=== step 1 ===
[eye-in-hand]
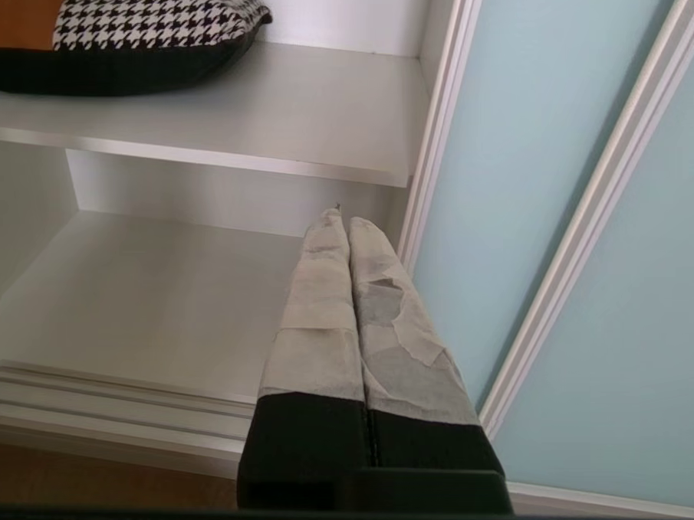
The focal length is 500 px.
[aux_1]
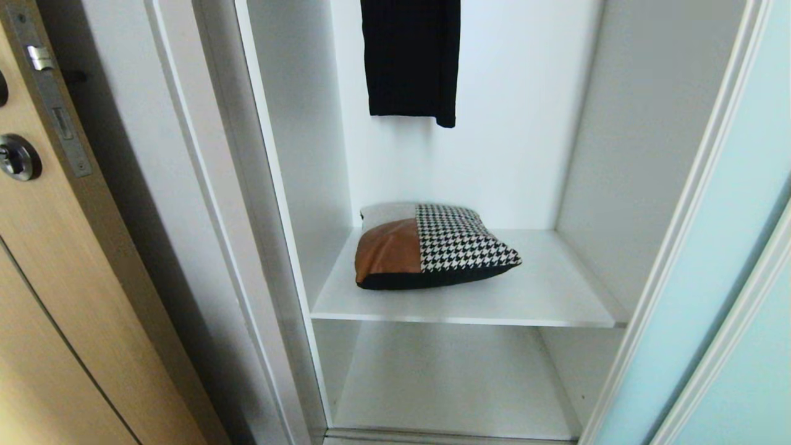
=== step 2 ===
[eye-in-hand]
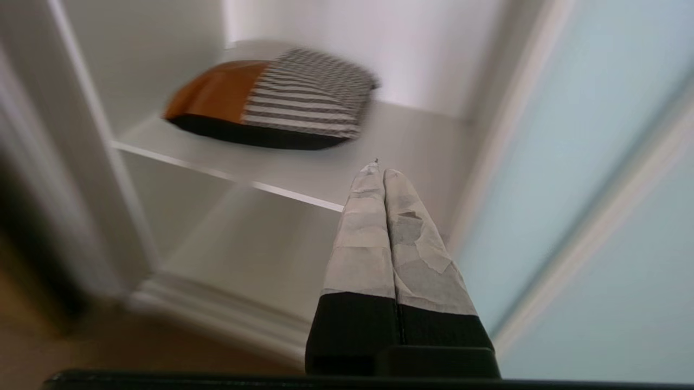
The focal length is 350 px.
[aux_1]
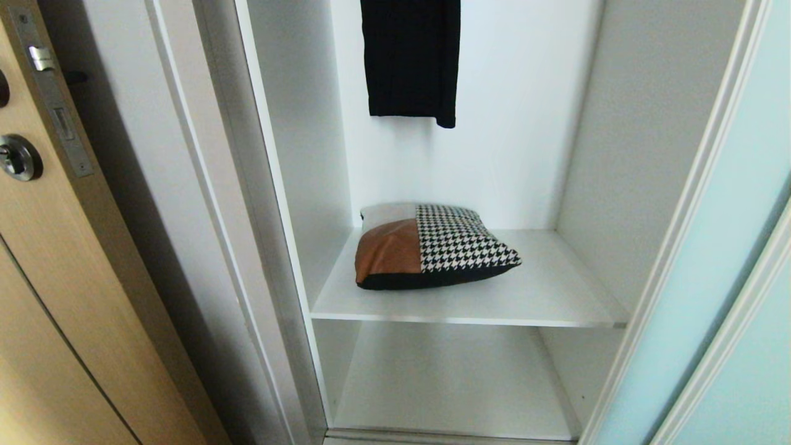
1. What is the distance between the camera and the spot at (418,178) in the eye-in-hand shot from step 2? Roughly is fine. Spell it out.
Seventy-four centimetres.
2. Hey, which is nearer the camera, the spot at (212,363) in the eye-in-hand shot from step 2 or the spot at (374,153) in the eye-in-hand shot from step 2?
The spot at (374,153) in the eye-in-hand shot from step 2.
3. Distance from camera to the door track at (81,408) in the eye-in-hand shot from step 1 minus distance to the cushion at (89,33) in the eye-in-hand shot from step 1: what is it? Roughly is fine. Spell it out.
Twenty-two centimetres.
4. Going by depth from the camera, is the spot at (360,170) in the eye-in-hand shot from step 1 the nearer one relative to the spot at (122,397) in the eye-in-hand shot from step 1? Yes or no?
Yes.
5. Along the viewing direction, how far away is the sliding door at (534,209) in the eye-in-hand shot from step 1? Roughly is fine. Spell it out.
Fifty-two centimetres.
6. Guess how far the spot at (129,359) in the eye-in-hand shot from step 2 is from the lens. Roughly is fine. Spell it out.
Ninety-one centimetres.
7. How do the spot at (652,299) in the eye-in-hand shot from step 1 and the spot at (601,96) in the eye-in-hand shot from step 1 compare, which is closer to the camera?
The spot at (601,96) in the eye-in-hand shot from step 1.
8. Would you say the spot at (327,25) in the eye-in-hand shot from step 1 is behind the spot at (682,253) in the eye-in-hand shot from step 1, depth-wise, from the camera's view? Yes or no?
Yes.
